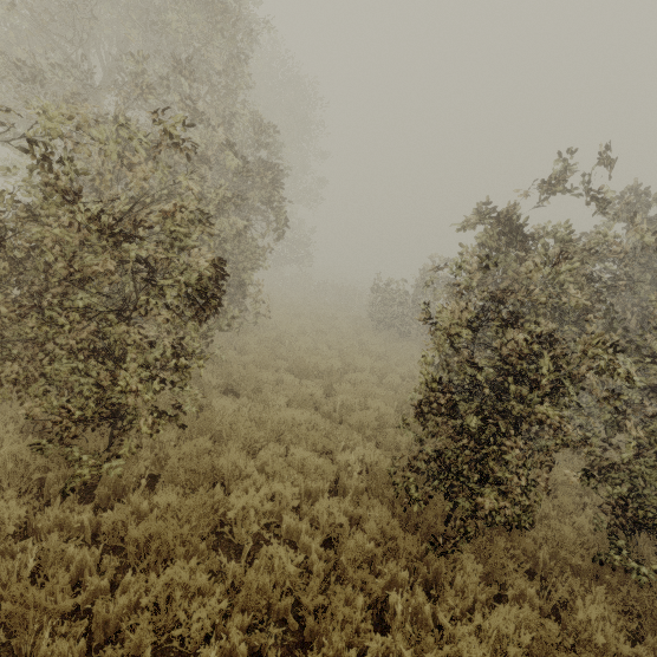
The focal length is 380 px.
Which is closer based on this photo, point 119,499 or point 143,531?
point 143,531

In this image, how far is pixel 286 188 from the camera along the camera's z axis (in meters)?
27.9

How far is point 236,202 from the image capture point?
7.42m

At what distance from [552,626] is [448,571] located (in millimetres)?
1203

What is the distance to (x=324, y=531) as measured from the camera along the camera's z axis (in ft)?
16.6

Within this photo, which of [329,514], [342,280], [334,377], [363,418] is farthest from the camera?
[342,280]

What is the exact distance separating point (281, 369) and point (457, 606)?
7094mm

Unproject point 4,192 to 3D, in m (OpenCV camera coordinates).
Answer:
(-3.25, -1.38, 3.88)

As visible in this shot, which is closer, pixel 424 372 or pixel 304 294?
pixel 424 372

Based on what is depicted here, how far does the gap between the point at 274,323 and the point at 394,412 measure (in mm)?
8594

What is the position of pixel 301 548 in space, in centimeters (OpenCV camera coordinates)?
(-32, 272, 478)

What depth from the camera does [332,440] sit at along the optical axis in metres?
7.20

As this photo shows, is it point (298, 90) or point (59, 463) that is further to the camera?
point (298, 90)

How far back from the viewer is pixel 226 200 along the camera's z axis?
7.40 metres

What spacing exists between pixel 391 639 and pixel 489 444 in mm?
2112

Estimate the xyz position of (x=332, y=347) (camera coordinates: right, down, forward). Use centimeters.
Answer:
(17, 70, 1381)

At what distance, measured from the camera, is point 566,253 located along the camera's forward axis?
3999mm

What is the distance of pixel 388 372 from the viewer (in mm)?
11920

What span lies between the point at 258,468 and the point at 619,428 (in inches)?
225

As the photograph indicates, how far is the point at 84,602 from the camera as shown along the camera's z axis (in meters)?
3.62

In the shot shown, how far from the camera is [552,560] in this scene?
5353 mm

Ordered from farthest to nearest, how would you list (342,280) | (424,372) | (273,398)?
(342,280)
(273,398)
(424,372)

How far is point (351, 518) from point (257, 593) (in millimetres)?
1754
